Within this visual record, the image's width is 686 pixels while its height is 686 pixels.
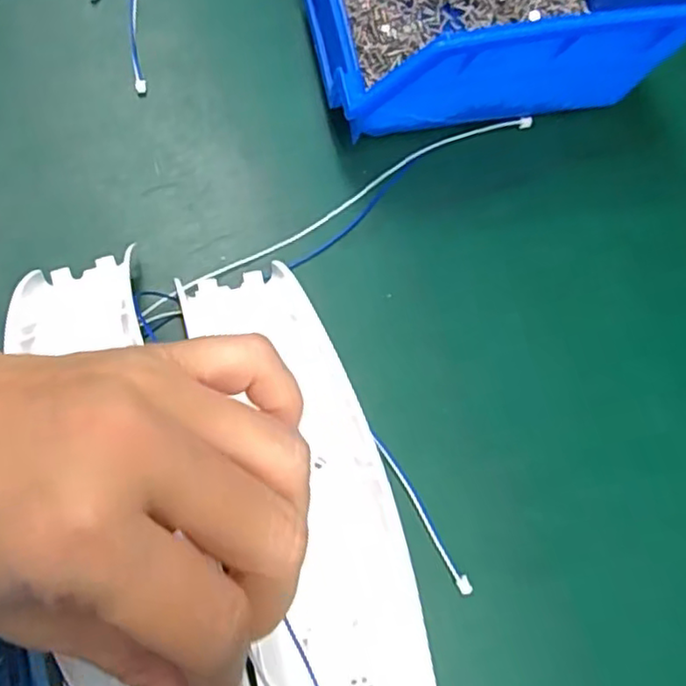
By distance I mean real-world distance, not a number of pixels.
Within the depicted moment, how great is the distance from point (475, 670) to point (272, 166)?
0.20 metres

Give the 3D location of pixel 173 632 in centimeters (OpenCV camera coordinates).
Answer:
(-3.3, 5.6, 12.8)

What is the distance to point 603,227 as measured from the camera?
11.55 inches

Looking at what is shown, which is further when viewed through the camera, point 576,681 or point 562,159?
point 562,159

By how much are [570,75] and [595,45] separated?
20 millimetres

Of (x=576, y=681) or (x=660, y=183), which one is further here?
(x=660, y=183)

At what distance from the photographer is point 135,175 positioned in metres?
0.26

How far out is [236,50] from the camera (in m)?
0.29

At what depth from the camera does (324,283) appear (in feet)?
0.87

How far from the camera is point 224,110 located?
28.0 centimetres

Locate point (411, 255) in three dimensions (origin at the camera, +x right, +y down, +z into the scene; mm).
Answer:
(27, -37, 274)

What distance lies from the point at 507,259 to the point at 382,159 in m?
0.07

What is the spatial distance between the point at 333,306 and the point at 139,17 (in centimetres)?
16.2

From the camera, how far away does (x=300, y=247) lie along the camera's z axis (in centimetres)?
26.5

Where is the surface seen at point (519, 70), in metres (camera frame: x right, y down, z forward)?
(0.067, -0.105, 0.254)

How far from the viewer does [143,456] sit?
0.429 feet

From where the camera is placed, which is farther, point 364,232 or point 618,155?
point 618,155

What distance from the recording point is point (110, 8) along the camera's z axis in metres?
0.28

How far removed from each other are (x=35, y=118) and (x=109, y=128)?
0.03m

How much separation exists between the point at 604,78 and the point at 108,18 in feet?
0.71

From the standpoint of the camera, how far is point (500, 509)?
0.26 meters
